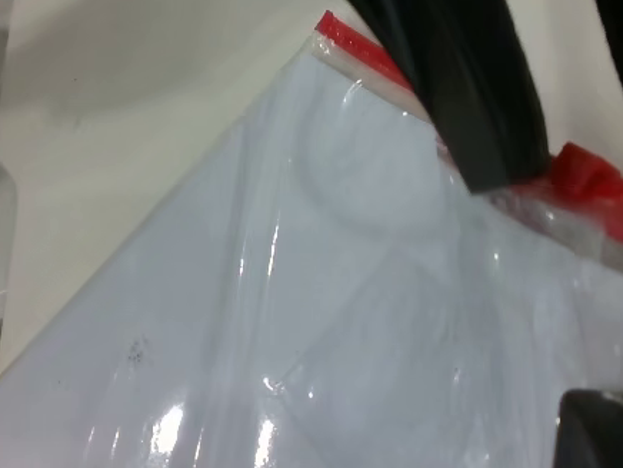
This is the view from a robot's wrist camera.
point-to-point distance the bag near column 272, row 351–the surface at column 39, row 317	119 millimeters
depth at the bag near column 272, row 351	321 millimeters
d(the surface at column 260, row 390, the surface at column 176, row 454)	42 millimeters
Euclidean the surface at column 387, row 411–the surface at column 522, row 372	46 millimeters
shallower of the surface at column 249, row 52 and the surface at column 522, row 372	the surface at column 522, row 372
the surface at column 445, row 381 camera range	278 millimeters
